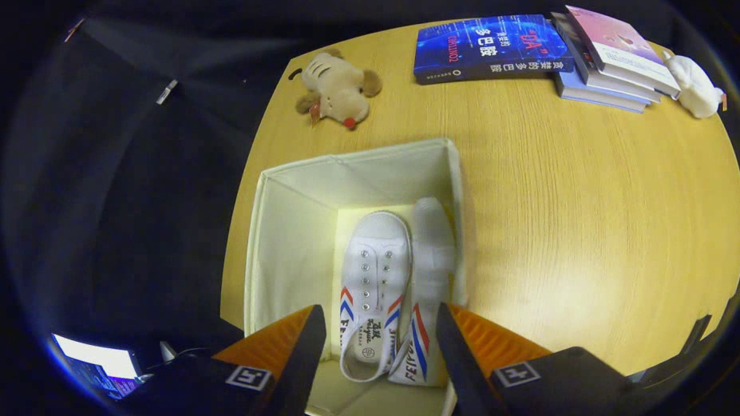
[request] Work out how far the open cream fabric storage box located at x=289, y=229 is from the camera's viewpoint. [metres] Digits only.
[reply] 0.304
[request] When you look at this photo, can you tell me which of the two, the wood-grain table located at x=584, y=229 or point x=313, y=18, is positioned farther away from the camera that took it?
[reply] point x=313, y=18
[request] what depth is point x=414, y=139 at
[metres] Digits only.
[reply] 0.399
[request] How far does the camera sit from point x=535, y=275? [metres] Digits only.
[reply] 0.269
[request] Less than 0.2 m between the lens and point x=433, y=24? True or false?
[reply] False
